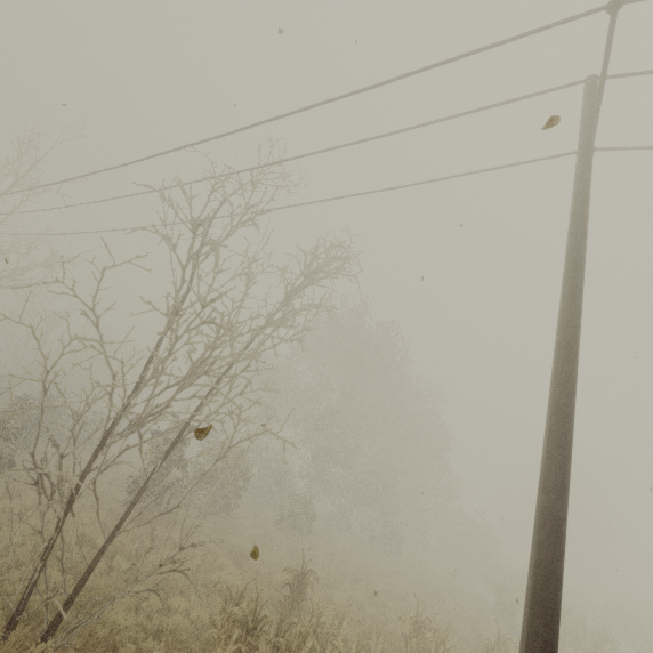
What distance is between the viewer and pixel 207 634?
684 centimetres

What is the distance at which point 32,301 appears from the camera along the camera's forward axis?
1161 inches

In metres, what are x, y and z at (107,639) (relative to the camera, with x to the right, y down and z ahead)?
(-4.21, 6.03, 6.84)

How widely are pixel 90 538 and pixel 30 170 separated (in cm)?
2125

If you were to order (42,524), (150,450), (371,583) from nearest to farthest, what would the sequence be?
(42,524)
(150,450)
(371,583)

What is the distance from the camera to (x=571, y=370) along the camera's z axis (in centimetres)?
462

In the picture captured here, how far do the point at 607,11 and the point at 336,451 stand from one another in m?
24.0

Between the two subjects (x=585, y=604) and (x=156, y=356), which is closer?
(x=156, y=356)

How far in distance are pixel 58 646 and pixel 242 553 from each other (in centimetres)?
959

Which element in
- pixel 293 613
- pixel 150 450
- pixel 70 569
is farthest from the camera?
pixel 150 450

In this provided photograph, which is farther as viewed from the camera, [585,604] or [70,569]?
[585,604]

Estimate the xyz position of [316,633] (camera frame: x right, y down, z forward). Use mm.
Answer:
(-225, 6603, 7836)

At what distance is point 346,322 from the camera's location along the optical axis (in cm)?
2977

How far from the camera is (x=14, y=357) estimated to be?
92.8ft

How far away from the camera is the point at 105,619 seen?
263 inches

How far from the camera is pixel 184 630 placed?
7605 millimetres

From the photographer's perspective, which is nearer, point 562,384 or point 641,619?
point 562,384

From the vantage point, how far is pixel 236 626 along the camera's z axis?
694 centimetres
